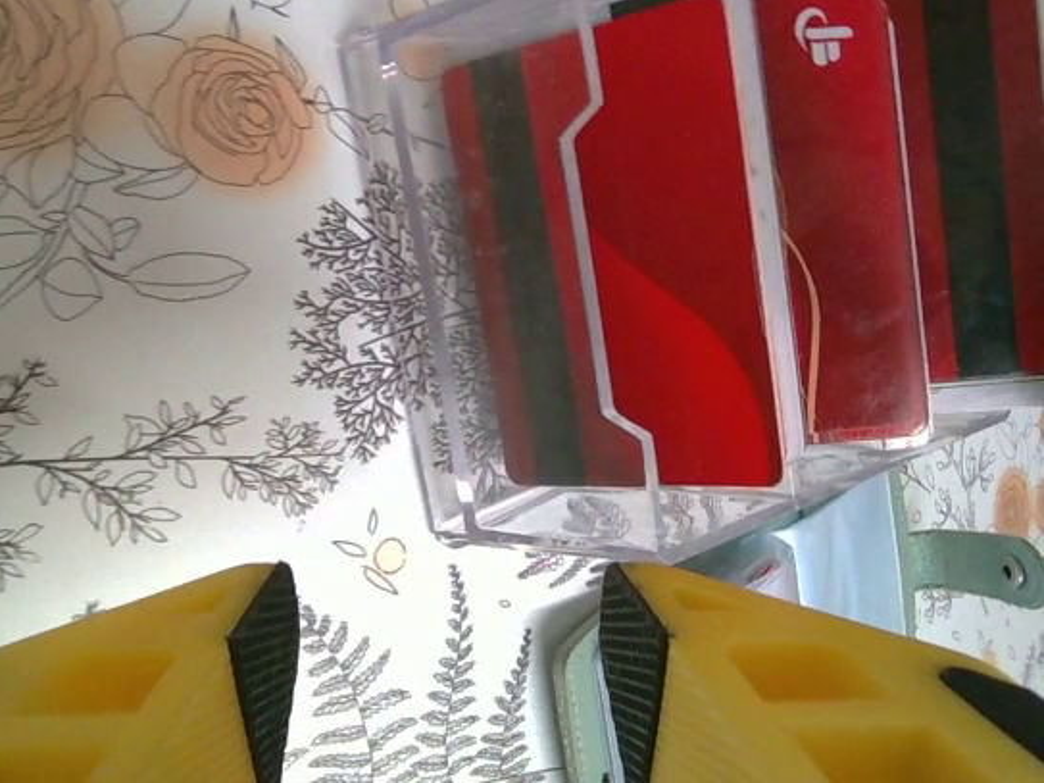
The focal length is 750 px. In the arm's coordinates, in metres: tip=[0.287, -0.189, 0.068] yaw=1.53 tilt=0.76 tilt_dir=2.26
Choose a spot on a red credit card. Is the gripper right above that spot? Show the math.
Red credit card: pixel (827, 47)
Spot straight below the gripper: (278, 517)
Gap right in the picture ≈ 0.082 m
Gap up in the picture ≈ 0.084 m
Picture right, in the arm's axes = (cos(yaw), sin(yaw)) = (cos(1.53), sin(1.53)) = (0.041, 0.999)
Picture up, in the arm's axes = (-sin(yaw), cos(yaw)) = (-0.999, 0.041)
Move = gap right * picture right + gap up * picture up = 0.082 * (0.041, 0.999) + 0.084 * (-0.999, 0.041) = (-0.081, 0.085) m
Goal = tip + move = (0.287, -0.189) + (-0.081, 0.085) = (0.206, -0.104) m
Distance to move = sqrt((-0.081)^2 + 0.085^2) = 0.117 m
Lined up (within 0.02 m)? 0.117 >= 0.02, so no
